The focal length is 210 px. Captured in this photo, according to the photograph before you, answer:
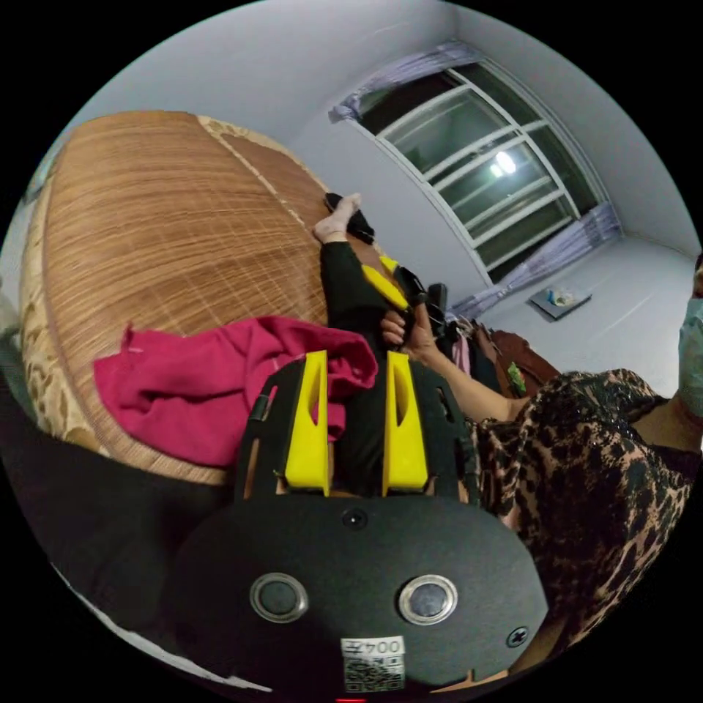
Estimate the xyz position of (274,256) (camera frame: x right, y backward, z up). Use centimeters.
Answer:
(-31.7, -73.4, 40.5)

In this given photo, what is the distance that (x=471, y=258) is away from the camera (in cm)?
286.1

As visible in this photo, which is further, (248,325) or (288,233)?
(288,233)

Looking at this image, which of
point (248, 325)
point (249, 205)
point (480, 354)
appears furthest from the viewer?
point (480, 354)

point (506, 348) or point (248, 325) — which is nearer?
point (248, 325)

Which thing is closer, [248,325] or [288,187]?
[248,325]

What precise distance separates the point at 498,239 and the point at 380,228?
2.042 meters

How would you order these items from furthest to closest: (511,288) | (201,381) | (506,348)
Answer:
(511,288) → (506,348) → (201,381)

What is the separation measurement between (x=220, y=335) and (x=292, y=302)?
1.190ft

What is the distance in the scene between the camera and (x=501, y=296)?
2.789 m

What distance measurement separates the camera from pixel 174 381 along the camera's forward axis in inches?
10.24

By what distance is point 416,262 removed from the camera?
311.6 centimetres

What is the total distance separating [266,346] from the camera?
44.2cm

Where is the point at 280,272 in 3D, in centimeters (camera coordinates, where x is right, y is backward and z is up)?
(-28.1, -72.4, 32.9)

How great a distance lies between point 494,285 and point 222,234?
142.10 inches

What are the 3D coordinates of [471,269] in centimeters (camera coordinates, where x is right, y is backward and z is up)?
(196.4, -295.8, 147.7)

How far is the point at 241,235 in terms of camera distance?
0.633m

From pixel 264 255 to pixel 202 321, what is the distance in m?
0.408

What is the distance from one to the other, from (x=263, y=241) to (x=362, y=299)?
47.6cm

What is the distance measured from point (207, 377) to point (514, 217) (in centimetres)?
417.7

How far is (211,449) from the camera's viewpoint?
0.930 feet

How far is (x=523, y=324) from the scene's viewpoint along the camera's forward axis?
241.3 cm

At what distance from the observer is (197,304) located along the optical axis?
1.377 ft
